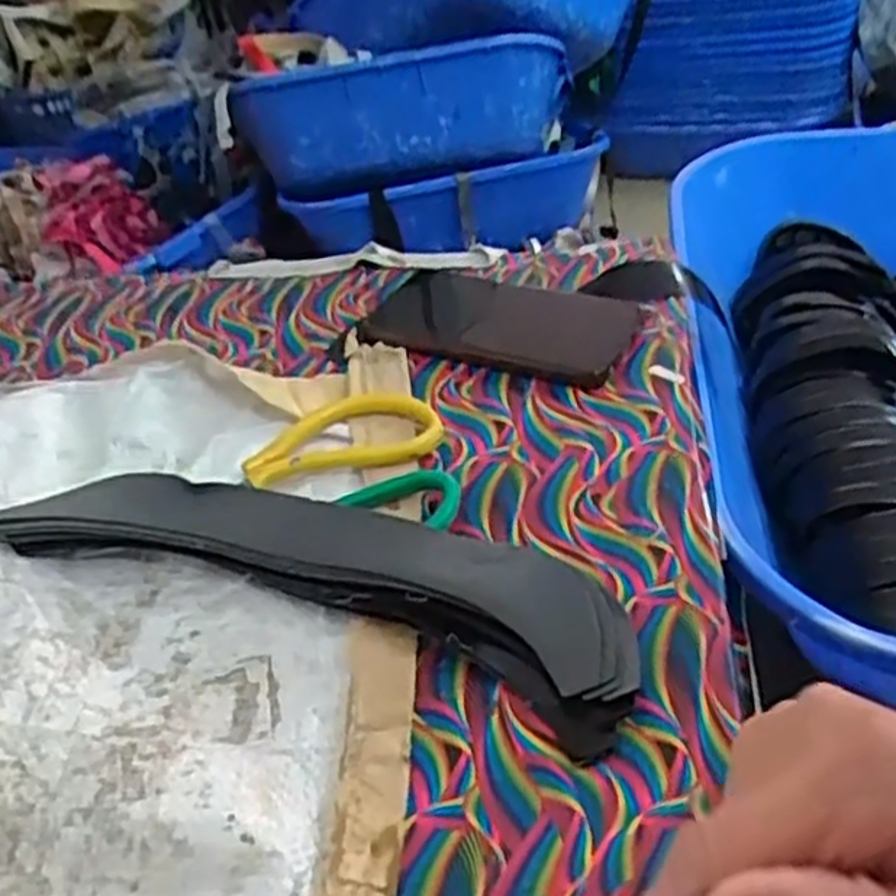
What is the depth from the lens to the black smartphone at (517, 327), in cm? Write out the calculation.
Edge pixels: (380, 303), (630, 349)
Actual size across the line of sight ≈ 15.6 cm
Apparent size = √((630 - 380)² + (349 - 303)²) = 254 px
Focal length ≈ 940 px
Distance = focal length × actual size / apparent size = 940 × 15.6 / 254 = 57.7 cm
